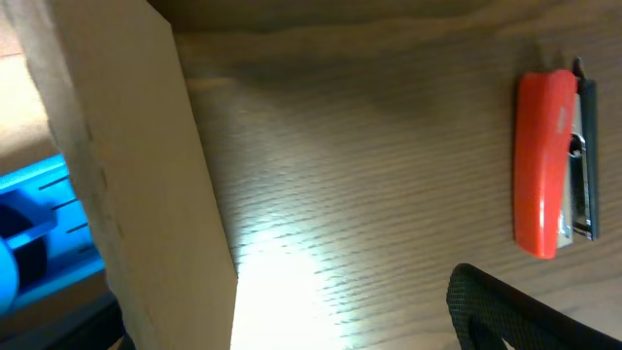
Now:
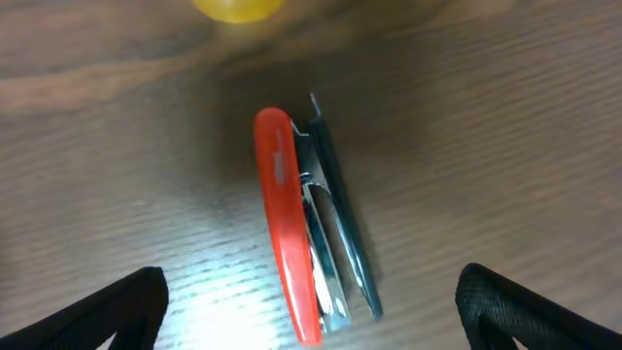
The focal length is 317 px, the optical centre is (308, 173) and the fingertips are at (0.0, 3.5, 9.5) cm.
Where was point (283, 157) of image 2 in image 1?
[566, 112]
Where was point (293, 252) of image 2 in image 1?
[554, 183]
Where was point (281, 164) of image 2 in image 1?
[563, 116]
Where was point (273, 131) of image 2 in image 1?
[563, 89]
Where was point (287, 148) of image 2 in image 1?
[571, 105]
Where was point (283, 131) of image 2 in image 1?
[571, 91]
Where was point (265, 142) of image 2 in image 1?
[555, 96]
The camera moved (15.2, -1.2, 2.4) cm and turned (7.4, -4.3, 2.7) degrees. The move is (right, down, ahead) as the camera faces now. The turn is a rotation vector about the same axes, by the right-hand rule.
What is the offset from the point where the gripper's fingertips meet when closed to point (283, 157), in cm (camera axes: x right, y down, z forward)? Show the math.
Same point in image 1: (566, 112)
Lens distortion: small
With the camera's turn undone = (566, 112) rotated by (-7.4, 4.3, -2.7) degrees = (600, 138)
Parallax in x = 600 - 283 = 317 px
Pixels from centre = 600 - 308 = 292 px
Depth = (focal length × move right - pixels from centre × move ahead) / parallax = (317 × 15.2 - 292 × 2.4) / 317 = (4818.4 - 700.8) / 317 = 4117.6 / 317 = 13.0 cm
Right of the camera = (x - centre x) × depth / focal length = (283 - 308) × 13.0 / 317 = -1.0 cm
Down from the camera = (y - centre y) × depth / focal length = (157 - 173) × 13.0 / 317 = -0.7 cm
From the fingertips = (right, down, depth) - fingertips = (-1.0, -0.7, 13.0) - (0.0, 3.5, 9.5) = (-1.0, -4.2, 3.5) cm
Is that point where the fingertips would close? no
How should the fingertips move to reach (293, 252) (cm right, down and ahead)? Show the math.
Same point in image 1: (554, 183)
Lens distortion: small
With the camera's turn undone = (554, 183) rotated by (-7.4, 4.3, -2.7) degrees = (599, 213)
Parallax in x = 599 - 293 = 306 px
Pixels from centre = 599 - 308 = 291 px
Depth = (focal length × move right - pixels from centre × move ahead) / parallax = (317 × 15.2 - 291 × 2.4) / 306 = (4818.4 - 698.4) / 306 = 4120 / 306 = 13.5 cm
Right of the camera = (x - centre x) × depth / focal length = (293 - 308) × 13.5 / 317 = -0.6 cm
Down from the camera = (y - centre y) × depth / focal length = (252 - 173) × 13.5 / 317 = 3.4 cm
From the fingertips = (right, down, depth) - fingertips = (-0.6, 3.4, 13.5) - (0.0, 3.5, 9.5) = (-0.6, -0.1, 4.0) cm
Is that point where the fingertips would close? no
